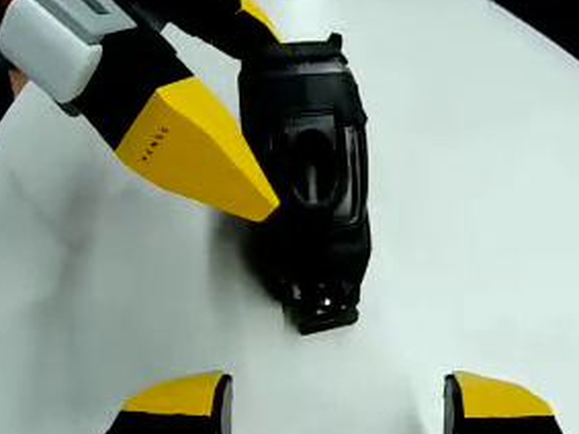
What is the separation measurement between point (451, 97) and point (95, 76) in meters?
0.260

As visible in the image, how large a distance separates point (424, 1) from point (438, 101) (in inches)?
9.18

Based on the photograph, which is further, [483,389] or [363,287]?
[363,287]

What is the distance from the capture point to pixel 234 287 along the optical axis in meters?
0.186

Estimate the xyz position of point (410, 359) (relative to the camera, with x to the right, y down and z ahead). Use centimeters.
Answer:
(4.5, 5.6, 15.8)

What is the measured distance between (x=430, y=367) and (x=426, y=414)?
0.065ft

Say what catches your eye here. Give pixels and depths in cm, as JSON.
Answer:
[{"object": "case", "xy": [309, 179], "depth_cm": 14.2}]

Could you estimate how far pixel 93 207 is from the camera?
0.222 m

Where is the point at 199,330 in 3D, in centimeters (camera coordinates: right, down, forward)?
(-3.7, 4.7, 17.1)

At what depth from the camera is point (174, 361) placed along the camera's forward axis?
6.36 inches

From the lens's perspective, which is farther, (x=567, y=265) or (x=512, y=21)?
(x=512, y=21)

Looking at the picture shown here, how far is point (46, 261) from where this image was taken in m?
0.196

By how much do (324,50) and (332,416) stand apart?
0.442ft

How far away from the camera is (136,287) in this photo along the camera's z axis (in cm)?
18.6

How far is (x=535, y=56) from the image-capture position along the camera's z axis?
34.0 centimetres

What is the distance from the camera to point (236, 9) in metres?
0.196

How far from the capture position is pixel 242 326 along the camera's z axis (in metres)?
0.172

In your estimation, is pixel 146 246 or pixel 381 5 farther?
pixel 381 5
